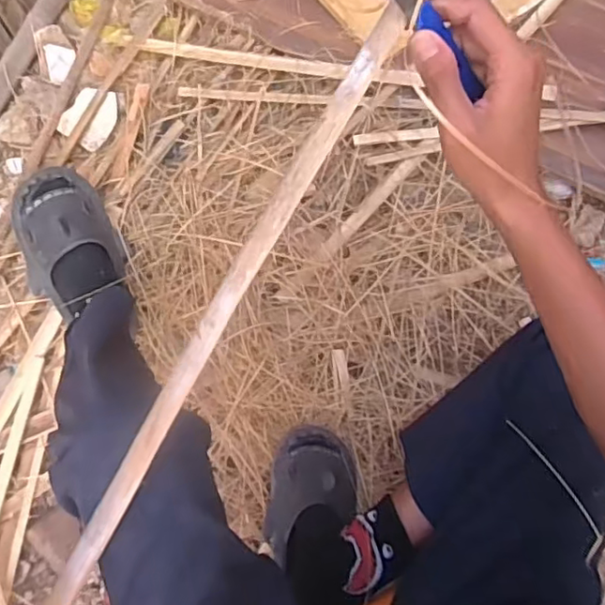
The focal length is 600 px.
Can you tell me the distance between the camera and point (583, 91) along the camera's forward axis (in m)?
1.01

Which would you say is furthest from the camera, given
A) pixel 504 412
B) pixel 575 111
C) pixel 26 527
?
pixel 575 111

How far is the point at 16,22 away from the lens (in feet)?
3.34

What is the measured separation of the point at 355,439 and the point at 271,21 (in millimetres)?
739

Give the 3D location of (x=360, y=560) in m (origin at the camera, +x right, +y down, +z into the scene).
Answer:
(0.069, 0.307, 0.732)

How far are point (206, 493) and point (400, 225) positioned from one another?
0.61 meters

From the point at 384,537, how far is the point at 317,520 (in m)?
0.12

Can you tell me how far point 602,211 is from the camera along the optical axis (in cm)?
100.7

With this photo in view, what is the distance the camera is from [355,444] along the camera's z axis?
3.045 ft

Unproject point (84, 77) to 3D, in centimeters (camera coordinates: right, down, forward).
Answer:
(-39.0, -40.4, 104.2)

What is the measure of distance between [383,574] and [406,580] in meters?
0.03

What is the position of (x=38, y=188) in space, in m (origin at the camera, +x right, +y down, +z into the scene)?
(-0.383, -0.167, 0.852)

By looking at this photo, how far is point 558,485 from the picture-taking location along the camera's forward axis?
64.2 centimetres

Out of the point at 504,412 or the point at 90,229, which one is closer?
the point at 504,412

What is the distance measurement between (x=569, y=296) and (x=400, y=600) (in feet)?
1.46

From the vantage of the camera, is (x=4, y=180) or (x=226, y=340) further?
(x=4, y=180)

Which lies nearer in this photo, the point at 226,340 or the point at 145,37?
the point at 226,340

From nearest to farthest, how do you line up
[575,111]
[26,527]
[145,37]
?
[26,527] < [575,111] < [145,37]

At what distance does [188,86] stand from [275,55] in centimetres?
16.6

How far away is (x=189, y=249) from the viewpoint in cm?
87.6

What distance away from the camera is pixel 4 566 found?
0.83 m

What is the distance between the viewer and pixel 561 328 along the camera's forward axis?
442mm

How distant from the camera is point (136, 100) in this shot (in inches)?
39.03
